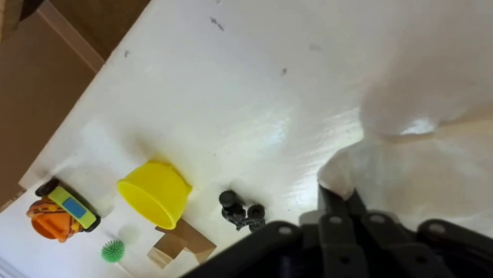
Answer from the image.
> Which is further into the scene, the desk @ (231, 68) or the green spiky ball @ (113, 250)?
green spiky ball
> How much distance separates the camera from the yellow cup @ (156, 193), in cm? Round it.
29
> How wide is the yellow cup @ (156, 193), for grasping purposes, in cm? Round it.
5
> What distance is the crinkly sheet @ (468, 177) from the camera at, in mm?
161
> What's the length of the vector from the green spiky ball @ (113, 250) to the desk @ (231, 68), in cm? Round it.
56
